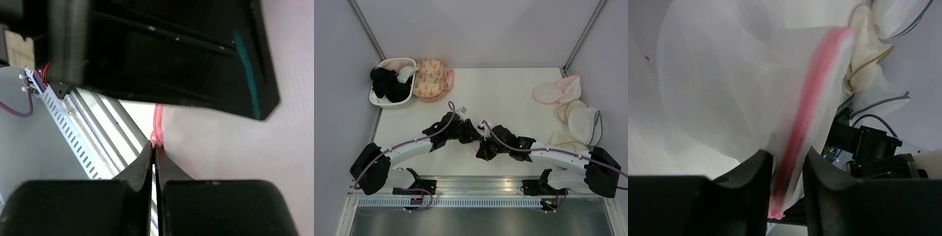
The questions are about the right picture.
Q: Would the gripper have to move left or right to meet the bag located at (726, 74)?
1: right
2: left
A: 2
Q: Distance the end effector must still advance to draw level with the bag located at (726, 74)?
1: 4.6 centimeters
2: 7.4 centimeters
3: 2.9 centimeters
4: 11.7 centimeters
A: 2
